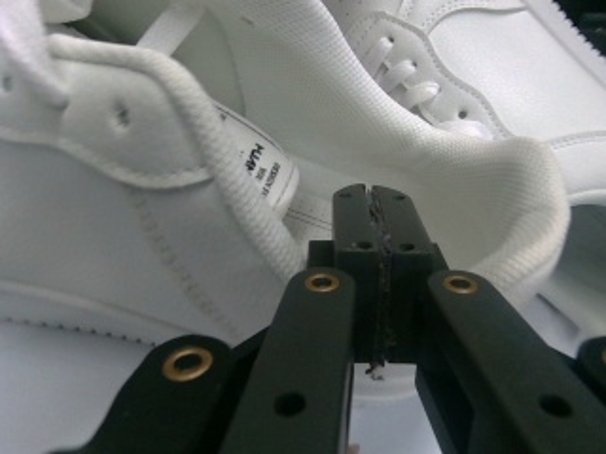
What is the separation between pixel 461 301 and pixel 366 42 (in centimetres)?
15.3

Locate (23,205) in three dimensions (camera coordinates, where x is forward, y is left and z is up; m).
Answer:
(0.104, 0.066, 0.005)

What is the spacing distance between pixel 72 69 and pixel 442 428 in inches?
4.07

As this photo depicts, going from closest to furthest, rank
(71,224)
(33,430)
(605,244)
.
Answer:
(71,224)
(33,430)
(605,244)

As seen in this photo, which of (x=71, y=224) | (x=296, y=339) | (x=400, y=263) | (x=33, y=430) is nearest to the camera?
(x=296, y=339)

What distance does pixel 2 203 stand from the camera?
0.10 m

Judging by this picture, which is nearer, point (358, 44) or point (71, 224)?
point (71, 224)

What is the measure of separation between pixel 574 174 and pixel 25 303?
190 mm

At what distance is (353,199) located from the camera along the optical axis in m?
0.12

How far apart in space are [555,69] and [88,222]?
0.615 feet

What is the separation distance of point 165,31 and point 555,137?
151 mm

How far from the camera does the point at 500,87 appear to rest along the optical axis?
0.16m

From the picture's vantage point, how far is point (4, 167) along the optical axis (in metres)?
0.10

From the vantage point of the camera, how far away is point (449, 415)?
0.07 m

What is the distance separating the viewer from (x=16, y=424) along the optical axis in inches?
5.14

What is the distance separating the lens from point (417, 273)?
0.277ft

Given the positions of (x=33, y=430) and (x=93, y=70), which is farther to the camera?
(x=33, y=430)

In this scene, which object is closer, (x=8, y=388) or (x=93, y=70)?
(x=93, y=70)

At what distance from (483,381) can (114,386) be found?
0.419ft

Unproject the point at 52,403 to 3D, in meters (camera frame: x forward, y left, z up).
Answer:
(0.135, 0.078, -0.055)

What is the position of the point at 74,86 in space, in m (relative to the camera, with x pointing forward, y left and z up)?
(0.091, 0.048, 0.030)

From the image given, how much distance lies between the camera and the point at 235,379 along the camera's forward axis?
63 millimetres

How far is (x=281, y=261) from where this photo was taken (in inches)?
3.92
